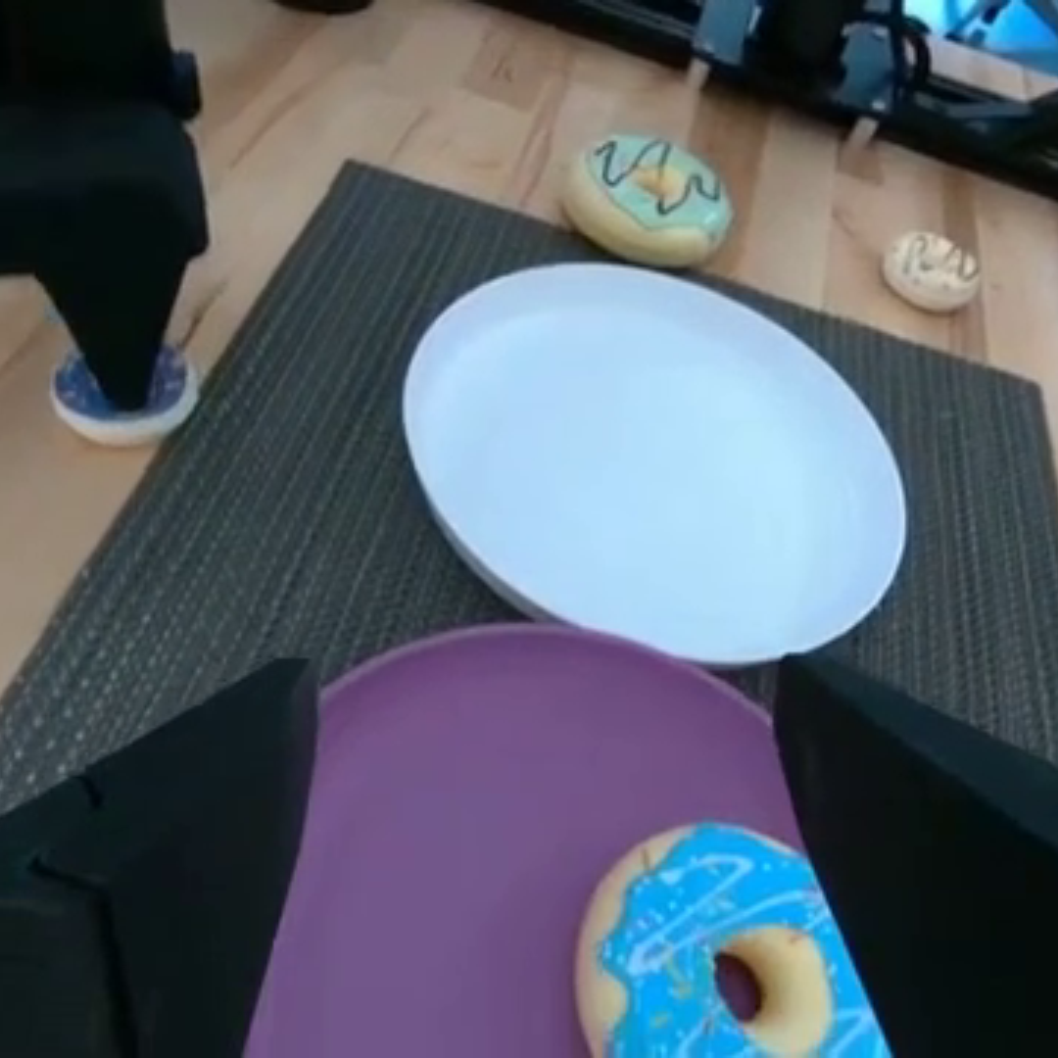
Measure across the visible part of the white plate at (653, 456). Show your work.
Physical size ≈ 19.3 cm
Edges: (406, 390), (904, 532)
Size in pixels = √((904 − 406)² + (532 − 390)²) = 518 px
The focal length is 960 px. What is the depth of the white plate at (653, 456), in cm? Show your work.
Depth = focal length × physical size ÷ size in pixels = 960 × 19.3 ÷ 518 = 35.8 cm
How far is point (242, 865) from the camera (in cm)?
8.2
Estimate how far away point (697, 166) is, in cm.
47.5
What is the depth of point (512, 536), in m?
0.33
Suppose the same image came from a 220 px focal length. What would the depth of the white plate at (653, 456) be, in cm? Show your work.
Depth = focal length × physical size ÷ size in pixels = 220 × 19.3 ÷ 518 = 8.2 cm
